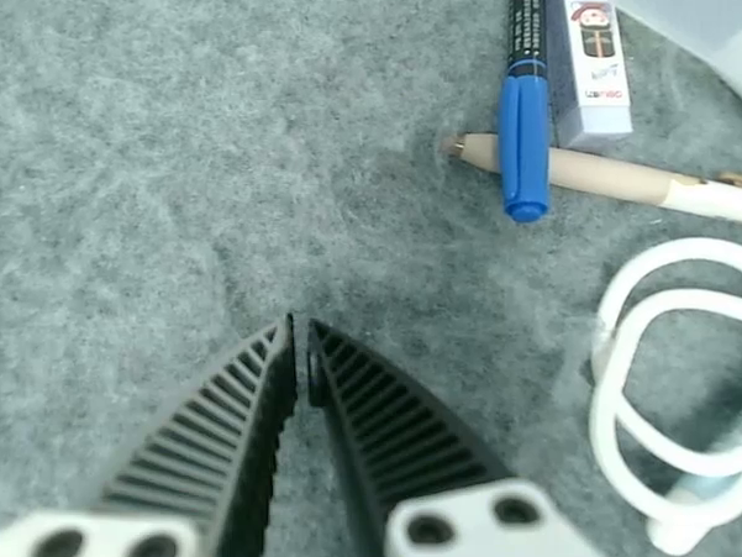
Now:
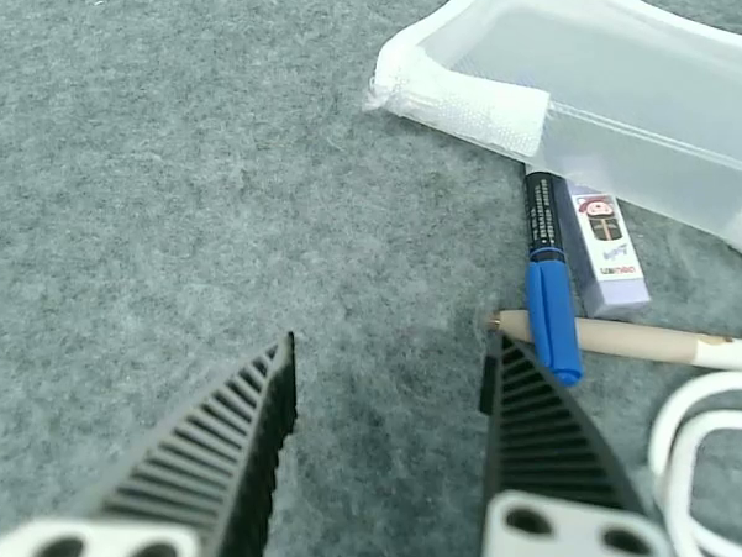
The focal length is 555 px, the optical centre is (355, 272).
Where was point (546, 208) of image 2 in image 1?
[534, 11]
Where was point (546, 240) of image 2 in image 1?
[529, 51]
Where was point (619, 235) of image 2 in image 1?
[611, 52]
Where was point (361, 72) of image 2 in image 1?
out of view
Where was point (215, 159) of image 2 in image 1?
out of view
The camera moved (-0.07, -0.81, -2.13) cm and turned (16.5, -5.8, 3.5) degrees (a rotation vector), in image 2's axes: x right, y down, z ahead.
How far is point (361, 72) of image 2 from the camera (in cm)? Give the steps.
Match in image 1: out of view, so can't triangulate
Estimated depth ≈ 25.3 cm
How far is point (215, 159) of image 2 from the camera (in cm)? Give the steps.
Match in image 1: out of view, so can't triangulate
Estimated depth ≈ 22.9 cm
